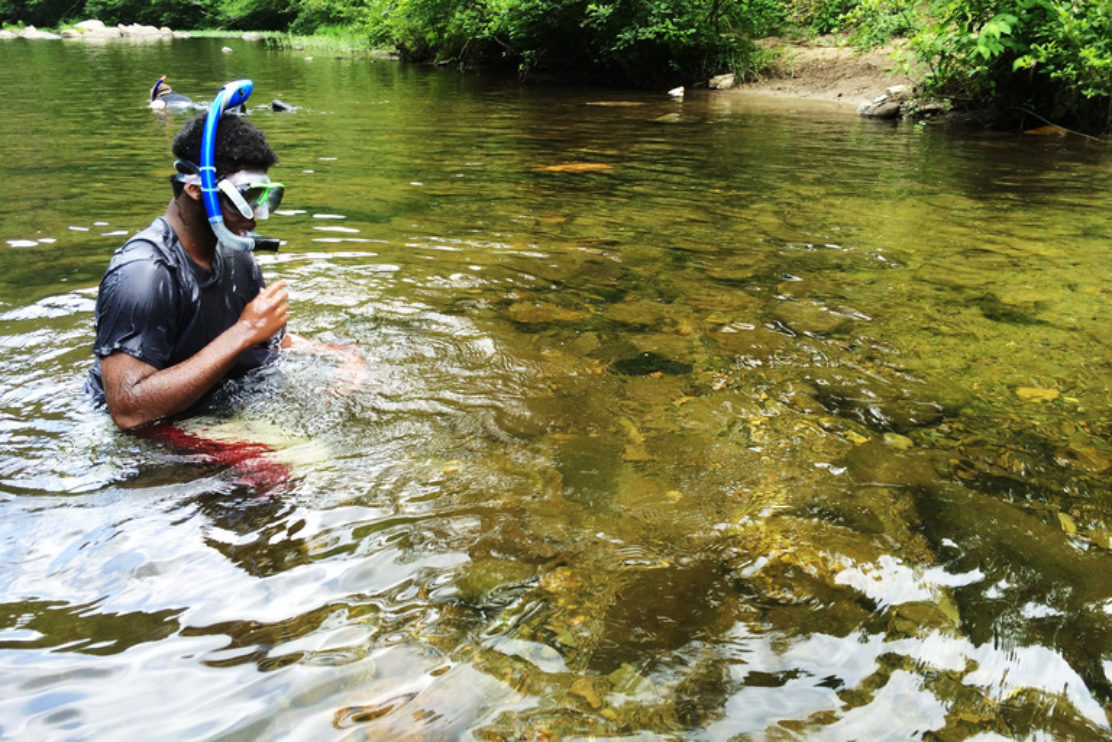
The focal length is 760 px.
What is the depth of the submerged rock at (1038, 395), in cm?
368.9
